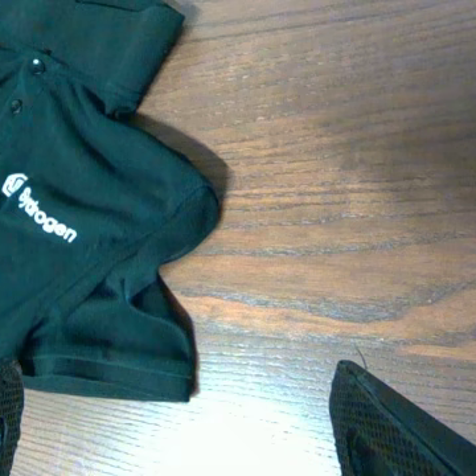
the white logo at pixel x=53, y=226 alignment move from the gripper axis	left 4 inches, down 2 inches
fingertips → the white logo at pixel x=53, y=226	10 inches
